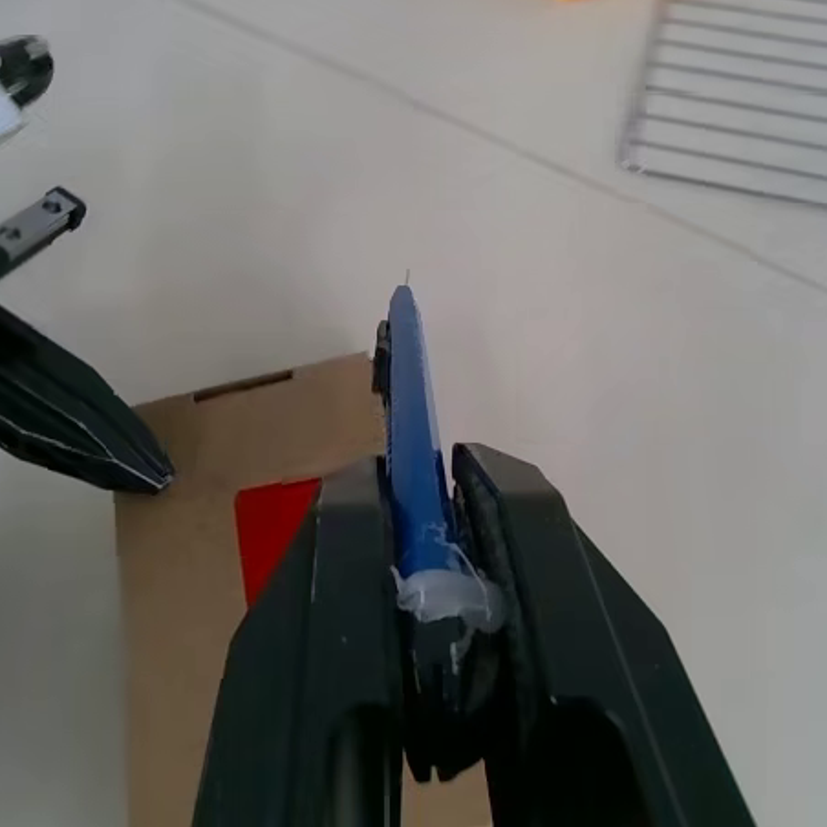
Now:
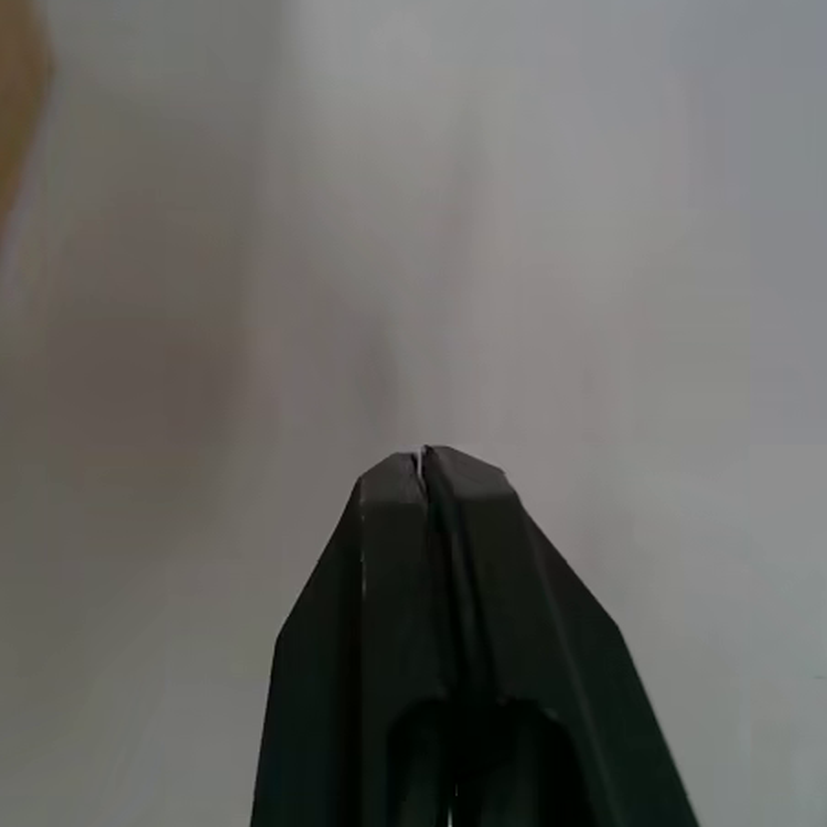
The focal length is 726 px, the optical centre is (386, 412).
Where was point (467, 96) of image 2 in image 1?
[643, 442]
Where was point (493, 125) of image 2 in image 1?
[660, 457]
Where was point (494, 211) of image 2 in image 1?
[671, 506]
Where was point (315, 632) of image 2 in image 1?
on the gripper
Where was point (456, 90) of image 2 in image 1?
[637, 440]
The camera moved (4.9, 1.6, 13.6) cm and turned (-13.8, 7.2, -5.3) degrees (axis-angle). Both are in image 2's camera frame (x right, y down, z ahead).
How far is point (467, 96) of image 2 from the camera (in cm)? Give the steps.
Same point in image 1: (643, 442)
Lens distortion: small
Without the rotation = (643, 442) rotated by (13.8, -7.2, 5.3) degrees = (551, 287)
Disparity in y = 287 − 96 = 191 px
Pixels from centre = 287 − 412 = -125 px
Depth = (focal length × move down − pixels from centre × move ahead) ÷ disparity = (726 × 1.6 − (-125) × 13.6) ÷ 191 = (1161.6 − (-1700)) ÷ 191 = 2861.6 ÷ 191 = 15.0 cm
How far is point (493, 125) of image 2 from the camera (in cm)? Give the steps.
Same point in image 1: (660, 457)
Lens distortion: small
Without the rotation = (660, 457) rotated by (13.8, -7.2, 5.3) degrees = (565, 303)
Disparity in y = 303 − 125 = 178 px
Pixels from centre = 303 − 412 = -109 px
Depth = (focal length × move down − pixels from centre × move ahead) ÷ disparity = (726 × 1.6 − (-109) × 13.6) ÷ 178 = (1161.6 − (-1482.4)) ÷ 178 = 2644 ÷ 178 = 14.9 cm
